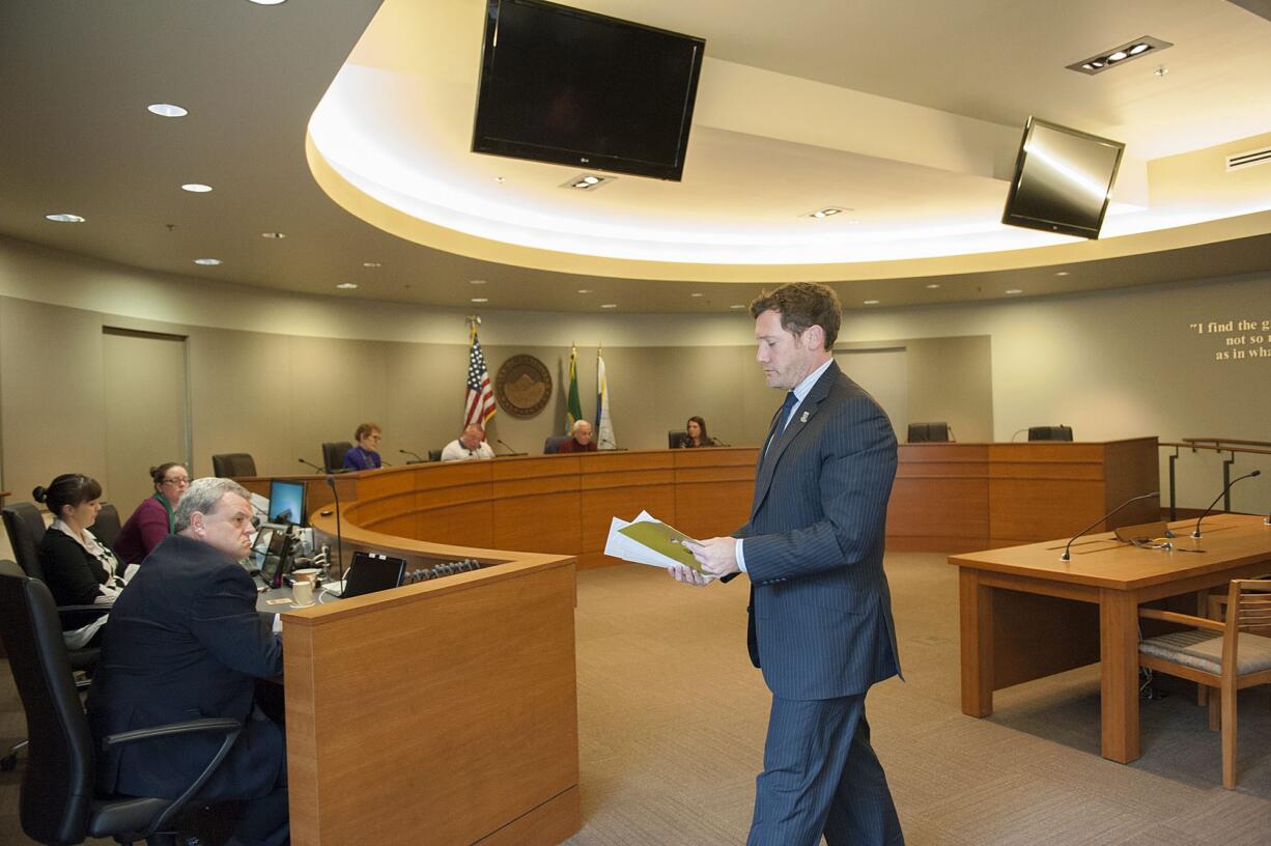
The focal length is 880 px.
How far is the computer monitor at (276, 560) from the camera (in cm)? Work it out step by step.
Opposite edges: (290, 526), (270, 587)
Physical size: about 28.7 cm
Size in the image = sqrt((290 - 270)^2 + (587 - 526)^2) = 64 px
Depth = focal length * physical size / size in the image = 880 * 28.7 / 64 = 394.6 cm
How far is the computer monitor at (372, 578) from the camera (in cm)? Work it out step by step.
Opposite edges: (345, 576), (404, 576)
Physical size: about 18.9 cm
Size in the image = 404 - 345 = 59 px
Depth = focal length * physical size / size in the image = 880 * 18.9 / 59 = 281.9 cm
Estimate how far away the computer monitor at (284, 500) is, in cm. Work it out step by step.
Opposite edges: (286, 480), (286, 524)
Physical size: about 23.4 cm
Size in the image = 524 - 480 = 44 px
Depth = focal length * physical size / size in the image = 880 * 23.4 / 44 = 468.0 cm
